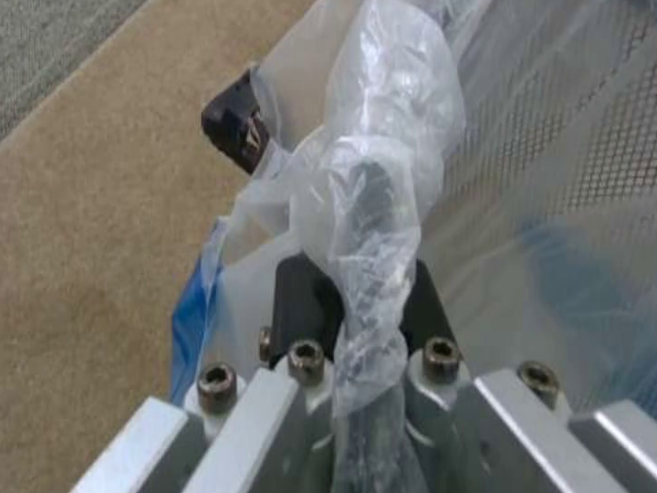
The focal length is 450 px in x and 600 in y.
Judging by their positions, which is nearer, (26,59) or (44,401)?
(44,401)

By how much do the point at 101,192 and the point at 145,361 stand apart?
0.504 ft

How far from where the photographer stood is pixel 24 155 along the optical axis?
1.475 ft

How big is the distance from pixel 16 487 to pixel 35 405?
0.048 m

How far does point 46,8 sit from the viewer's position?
0.560 m

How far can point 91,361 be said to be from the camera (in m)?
0.373

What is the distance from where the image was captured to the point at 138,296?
0.408 m

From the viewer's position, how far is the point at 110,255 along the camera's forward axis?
42.0 centimetres

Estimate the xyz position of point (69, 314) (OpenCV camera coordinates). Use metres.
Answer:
(-0.229, 0.045, 0.387)

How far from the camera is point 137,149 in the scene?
482 millimetres

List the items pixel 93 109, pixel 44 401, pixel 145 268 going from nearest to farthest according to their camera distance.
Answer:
pixel 44 401 < pixel 145 268 < pixel 93 109

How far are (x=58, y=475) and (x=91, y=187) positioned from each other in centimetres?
21.6

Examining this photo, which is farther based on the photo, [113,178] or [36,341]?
[113,178]

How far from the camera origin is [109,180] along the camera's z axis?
457 mm

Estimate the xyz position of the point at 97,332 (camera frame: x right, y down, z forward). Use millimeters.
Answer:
(-203, 57, 385)

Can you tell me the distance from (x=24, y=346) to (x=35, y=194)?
12.6 centimetres

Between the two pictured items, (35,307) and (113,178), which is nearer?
(35,307)

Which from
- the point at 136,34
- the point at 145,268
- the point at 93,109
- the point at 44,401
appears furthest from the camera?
the point at 136,34

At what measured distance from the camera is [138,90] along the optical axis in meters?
0.520

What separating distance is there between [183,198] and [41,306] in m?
0.152

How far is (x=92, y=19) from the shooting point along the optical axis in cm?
56.6

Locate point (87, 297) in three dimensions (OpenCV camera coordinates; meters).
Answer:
(-0.218, 0.035, 0.397)

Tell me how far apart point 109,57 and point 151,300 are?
0.267m
